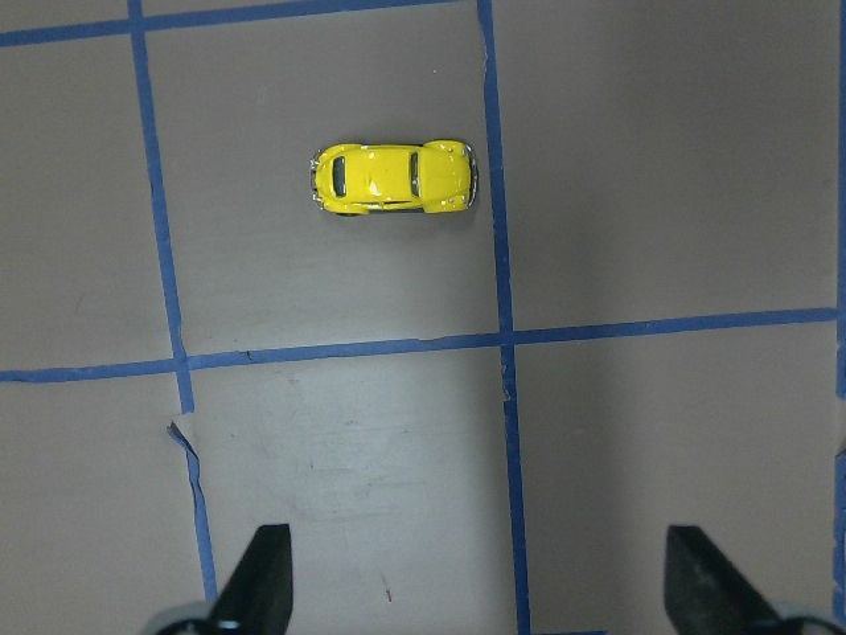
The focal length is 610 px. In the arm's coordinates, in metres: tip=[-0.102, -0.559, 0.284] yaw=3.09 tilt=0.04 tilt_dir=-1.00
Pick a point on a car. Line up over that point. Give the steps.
Car: at (360, 179)
Where the gripper would land: (454, 363)
Error right in the picture ≈ -0.060 m
Error up in the picture ≈ 0.130 m
Picture right, in the arm's axes = (cos(yaw), sin(yaw)) = (cos(3.09), sin(3.09)) = (-0.999, 0.052)
Picture up, in the arm's axes = (-sin(yaw), cos(yaw)) = (-0.052, -0.999)
Move = error right * picture right + error up * picture up = -0.060 * (-0.999, 0.052) + 0.130 * (-0.052, -0.999) = (0.053, -0.133) m
Target = tip + move = (-0.102, -0.559) + (0.053, -0.133) = (-0.049, -0.692) m
Distance to move = sqrt(0.053^2 + (-0.133)^2) = 0.143 m
Lined up to begin with (within 0.02 m)? 0.143 >= 0.02, so no
